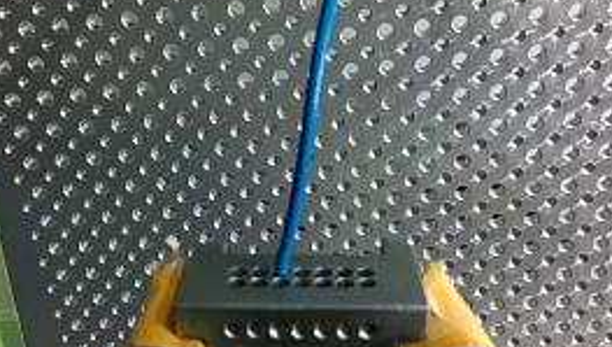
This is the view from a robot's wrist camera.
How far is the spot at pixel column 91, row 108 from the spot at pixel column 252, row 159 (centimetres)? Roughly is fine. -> 10 cm
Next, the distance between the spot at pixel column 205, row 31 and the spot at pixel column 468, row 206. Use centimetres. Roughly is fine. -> 19 cm
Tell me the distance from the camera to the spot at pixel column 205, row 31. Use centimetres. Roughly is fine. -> 39 cm
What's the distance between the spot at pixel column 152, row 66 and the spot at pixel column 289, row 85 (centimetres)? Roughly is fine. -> 8 cm
